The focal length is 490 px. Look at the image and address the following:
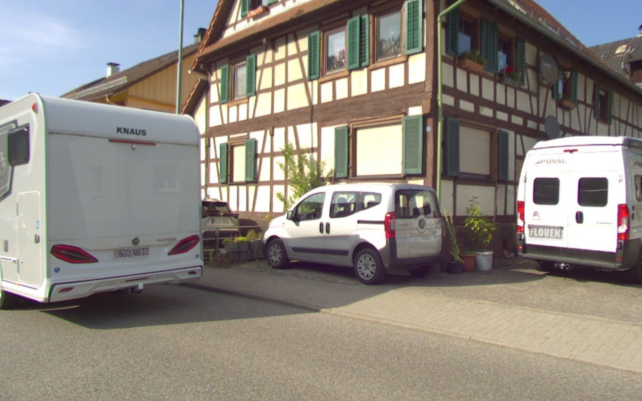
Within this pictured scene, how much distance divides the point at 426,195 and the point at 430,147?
5.24 ft

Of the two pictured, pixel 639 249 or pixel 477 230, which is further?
pixel 477 230

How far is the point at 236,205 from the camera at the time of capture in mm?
6673

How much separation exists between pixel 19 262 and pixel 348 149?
713 centimetres

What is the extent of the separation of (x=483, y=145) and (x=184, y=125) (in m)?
7.82

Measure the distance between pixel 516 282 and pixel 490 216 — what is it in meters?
2.87

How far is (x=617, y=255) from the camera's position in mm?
8234

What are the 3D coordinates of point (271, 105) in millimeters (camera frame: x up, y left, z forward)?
(2610, 1376, 13921)

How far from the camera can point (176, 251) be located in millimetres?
5976

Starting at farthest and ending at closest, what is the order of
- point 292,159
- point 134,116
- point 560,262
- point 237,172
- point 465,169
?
point 292,159 > point 465,169 > point 560,262 > point 237,172 > point 134,116

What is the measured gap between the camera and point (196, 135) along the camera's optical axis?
6.23 metres

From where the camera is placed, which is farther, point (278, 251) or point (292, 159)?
point (292, 159)

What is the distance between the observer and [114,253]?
539cm

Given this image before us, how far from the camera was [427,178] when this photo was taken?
1003 centimetres

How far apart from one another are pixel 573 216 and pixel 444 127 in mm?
2995

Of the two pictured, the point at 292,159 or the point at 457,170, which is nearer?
the point at 457,170

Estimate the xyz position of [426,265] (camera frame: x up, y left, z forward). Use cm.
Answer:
(-110, -184, 852)

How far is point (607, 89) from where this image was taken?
17.7 meters

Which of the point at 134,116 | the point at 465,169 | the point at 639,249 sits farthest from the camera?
the point at 465,169

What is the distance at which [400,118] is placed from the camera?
34.6 feet

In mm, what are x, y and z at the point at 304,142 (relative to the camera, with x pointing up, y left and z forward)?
(1461, 417, 12820)

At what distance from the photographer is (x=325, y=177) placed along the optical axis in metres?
12.1

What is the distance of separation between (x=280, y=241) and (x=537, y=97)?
8.60 meters
